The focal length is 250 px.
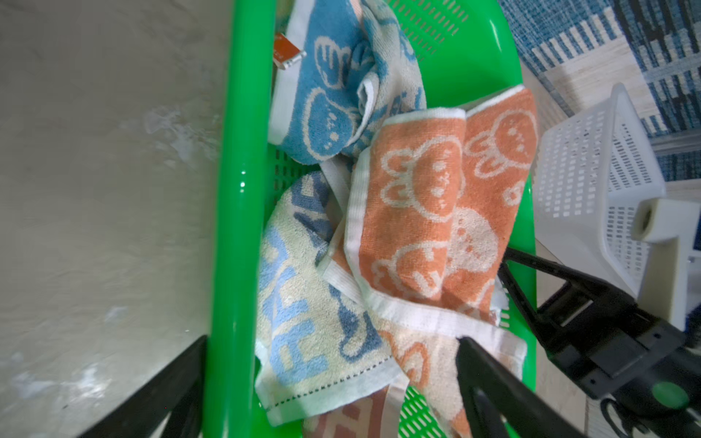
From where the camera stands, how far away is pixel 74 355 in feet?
0.491

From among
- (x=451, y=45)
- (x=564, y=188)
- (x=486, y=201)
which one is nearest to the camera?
(x=486, y=201)

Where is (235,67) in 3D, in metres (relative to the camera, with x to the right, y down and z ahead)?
(-0.035, -0.046, 0.085)

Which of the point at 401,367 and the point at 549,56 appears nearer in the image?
the point at 401,367

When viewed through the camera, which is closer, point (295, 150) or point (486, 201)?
point (295, 150)

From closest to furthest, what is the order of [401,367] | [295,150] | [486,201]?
1. [401,367]
2. [295,150]
3. [486,201]

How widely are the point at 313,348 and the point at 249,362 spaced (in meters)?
0.090

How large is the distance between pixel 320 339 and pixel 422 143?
142 millimetres

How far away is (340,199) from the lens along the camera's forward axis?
0.188m

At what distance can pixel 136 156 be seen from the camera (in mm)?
169

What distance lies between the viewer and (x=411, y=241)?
0.152 m

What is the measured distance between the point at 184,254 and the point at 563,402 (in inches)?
27.69

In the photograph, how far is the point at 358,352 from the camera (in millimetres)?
163

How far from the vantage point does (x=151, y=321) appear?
0.168 m

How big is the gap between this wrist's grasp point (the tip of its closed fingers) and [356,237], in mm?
78

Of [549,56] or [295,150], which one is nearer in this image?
[295,150]

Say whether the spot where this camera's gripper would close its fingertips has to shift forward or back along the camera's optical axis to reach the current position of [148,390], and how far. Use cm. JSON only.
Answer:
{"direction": "back", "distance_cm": 2.6}

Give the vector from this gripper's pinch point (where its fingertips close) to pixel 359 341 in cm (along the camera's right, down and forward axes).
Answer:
(1.5, 3.0, 7.0)

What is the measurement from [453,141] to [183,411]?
0.604 feet

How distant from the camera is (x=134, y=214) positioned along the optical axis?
0.548 ft

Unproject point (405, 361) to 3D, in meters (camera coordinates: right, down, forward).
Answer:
(0.038, 0.079, 0.138)

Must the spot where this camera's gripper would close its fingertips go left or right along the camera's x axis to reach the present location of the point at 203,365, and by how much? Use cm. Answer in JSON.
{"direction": "left", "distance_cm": 4.6}

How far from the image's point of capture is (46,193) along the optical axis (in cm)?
14.7

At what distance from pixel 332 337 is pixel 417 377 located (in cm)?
5.7

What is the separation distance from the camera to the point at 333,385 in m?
0.158

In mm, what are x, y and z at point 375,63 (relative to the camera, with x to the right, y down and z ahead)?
(28, -103, 182)

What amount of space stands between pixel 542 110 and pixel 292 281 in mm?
594
